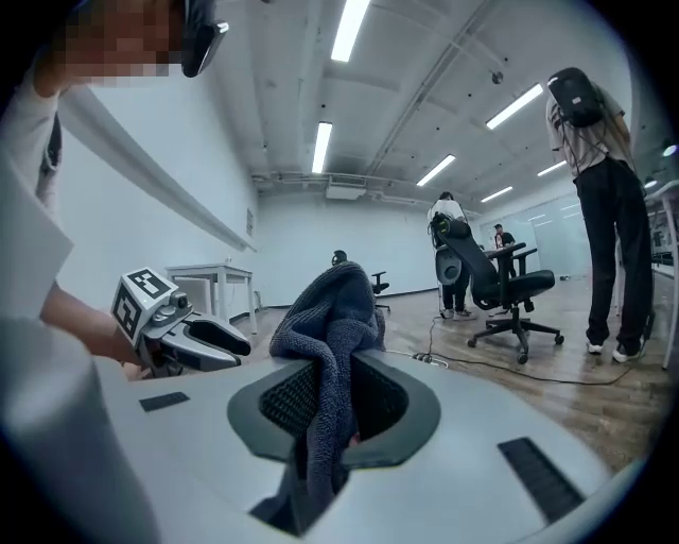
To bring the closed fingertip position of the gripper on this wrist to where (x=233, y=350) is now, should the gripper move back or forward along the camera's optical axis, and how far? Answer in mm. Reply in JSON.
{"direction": "forward", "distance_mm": 96}

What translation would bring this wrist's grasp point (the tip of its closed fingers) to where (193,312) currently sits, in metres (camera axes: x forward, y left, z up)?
(0.096, 0.223, -0.016)

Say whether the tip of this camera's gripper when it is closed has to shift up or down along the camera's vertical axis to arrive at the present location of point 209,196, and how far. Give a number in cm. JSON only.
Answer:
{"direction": "up", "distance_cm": 98.4}

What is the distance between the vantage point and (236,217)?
8.096ft

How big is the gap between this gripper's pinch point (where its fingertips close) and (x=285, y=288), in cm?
380.4

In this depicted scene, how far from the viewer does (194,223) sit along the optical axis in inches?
58.60

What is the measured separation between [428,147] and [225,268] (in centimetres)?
420.1

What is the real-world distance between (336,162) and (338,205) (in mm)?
1169

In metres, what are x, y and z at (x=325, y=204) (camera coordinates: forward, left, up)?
(4.059, 0.315, 1.726)

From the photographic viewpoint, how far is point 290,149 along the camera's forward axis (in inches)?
101.40

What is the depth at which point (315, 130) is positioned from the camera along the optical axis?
2244mm

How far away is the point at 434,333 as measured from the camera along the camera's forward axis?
1331mm

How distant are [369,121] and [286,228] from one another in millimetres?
2916

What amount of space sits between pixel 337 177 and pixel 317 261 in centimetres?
203.9

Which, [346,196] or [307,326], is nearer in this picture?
[307,326]

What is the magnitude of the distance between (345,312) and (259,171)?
155.62 inches

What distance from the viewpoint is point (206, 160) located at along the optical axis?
4.627 feet

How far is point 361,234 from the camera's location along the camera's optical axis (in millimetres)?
4132

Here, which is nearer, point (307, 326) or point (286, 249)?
point (307, 326)

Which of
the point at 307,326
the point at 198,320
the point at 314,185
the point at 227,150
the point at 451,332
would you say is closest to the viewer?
the point at 307,326

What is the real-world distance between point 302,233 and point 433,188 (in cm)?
410.0

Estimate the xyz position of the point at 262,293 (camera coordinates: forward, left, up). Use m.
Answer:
(3.583, 1.760, -0.561)

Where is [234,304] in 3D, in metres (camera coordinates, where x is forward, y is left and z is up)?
(2.534, 1.802, -0.607)

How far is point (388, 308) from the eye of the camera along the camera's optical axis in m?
2.549

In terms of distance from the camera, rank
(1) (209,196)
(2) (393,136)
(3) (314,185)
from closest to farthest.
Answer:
(1) (209,196) → (2) (393,136) → (3) (314,185)

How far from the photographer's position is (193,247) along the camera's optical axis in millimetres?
1486

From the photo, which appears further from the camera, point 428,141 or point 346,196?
point 346,196
